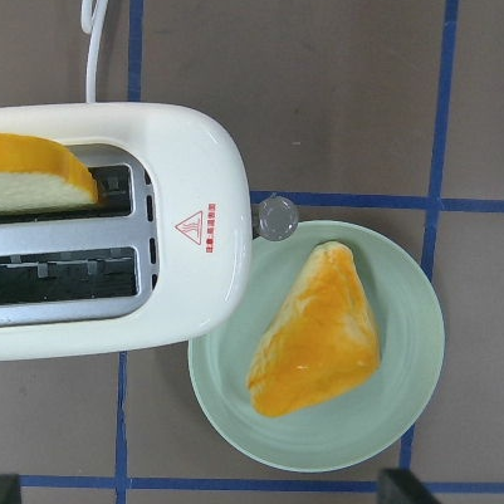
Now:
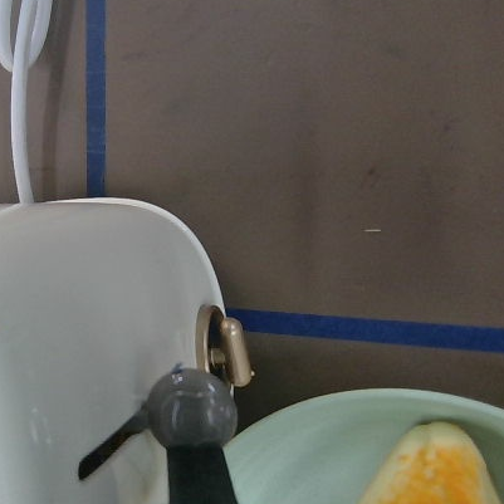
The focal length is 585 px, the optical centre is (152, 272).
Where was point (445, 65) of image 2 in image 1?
[333, 57]
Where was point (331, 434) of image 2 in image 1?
[276, 254]
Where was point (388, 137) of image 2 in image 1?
[305, 93]
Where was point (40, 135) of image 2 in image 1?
[94, 76]
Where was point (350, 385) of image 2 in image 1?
hidden
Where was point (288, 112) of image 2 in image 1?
[253, 75]
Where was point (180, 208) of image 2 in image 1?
hidden
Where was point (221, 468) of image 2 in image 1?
on the gripper
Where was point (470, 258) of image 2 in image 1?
[342, 158]
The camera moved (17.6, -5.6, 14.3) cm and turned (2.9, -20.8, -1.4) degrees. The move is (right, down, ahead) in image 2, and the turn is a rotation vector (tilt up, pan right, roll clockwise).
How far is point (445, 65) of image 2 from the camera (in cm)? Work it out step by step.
Match in image 1: (333, 57)
Lens distortion: small
Without the rotation = (333, 57) rotated by (-2.9, 20.8, 1.4) degrees = (608, 57)
Disparity in x = 608 - 445 = 163 px
Pixels from centre = 608 - 152 = 456 px
Depth = (focal length · move right - pixels from centre · move ahead) / disparity = (585 · 17.6 - 456 · 14.3) / 163 = (10296 - 6520.8) / 163 = 3775.2 / 163 = 23.2 cm
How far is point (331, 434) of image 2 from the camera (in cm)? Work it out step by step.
Match in image 1: (276, 254)
Lens distortion: small
Without the rotation = (276, 254) rotated by (-2.9, 20.8, 1.4) degrees = (529, 290)
Disparity in x = 529 - 331 = 198 px
Pixels from centre = 529 - 152 = 377 px
Depth = (focal length · move right - pixels from centre · move ahead) / disparity = (585 · 17.6 - 377 · 14.3) / 198 = (10296 - 5391.1) / 198 = 4904.9 / 198 = 24.8 cm
